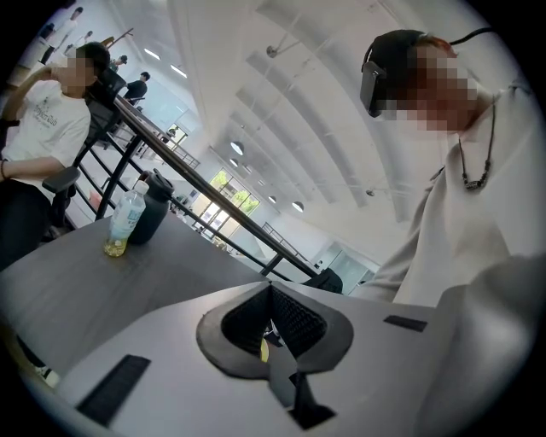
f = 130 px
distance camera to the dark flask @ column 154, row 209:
0.30 metres
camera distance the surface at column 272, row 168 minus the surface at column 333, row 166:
2.32 metres
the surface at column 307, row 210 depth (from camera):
5.82 metres
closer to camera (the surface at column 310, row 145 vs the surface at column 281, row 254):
the surface at column 281, row 254
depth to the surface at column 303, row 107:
2.41 metres
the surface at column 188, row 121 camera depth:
3.42 metres
